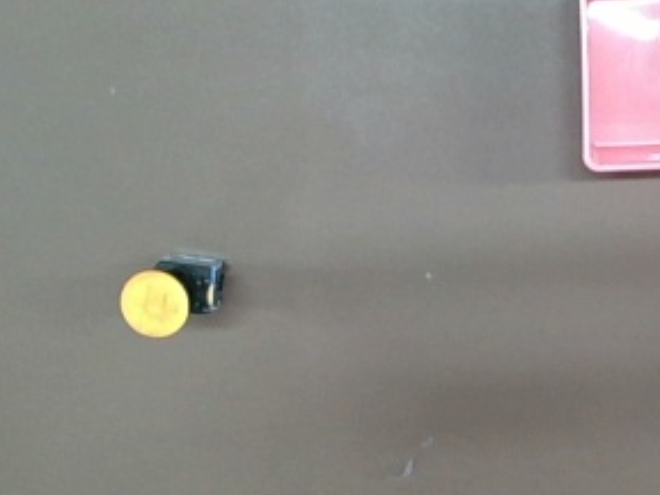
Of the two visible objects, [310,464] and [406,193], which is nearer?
[406,193]

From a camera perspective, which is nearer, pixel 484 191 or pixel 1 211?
pixel 484 191

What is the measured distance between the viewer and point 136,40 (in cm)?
58.9

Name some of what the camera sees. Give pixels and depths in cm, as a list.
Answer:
- button [159,296]: 52.9 cm

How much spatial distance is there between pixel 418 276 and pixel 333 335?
7.0 centimetres

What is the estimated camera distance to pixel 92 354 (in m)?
0.628

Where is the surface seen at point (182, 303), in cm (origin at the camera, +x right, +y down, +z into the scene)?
(-8.2, 3.3, 52.8)

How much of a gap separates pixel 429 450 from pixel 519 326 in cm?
10.5

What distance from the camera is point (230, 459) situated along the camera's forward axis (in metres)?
0.621

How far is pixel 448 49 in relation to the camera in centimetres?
55.1

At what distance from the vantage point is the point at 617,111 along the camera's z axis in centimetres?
53.5

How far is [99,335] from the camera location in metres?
0.625

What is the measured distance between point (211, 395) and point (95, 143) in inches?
7.09

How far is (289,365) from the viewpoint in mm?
603

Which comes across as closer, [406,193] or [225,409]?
[406,193]

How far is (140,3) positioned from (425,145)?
0.643 feet

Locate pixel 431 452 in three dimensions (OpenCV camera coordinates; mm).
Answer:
(69, 139, 592)

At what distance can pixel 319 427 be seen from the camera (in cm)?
60.5
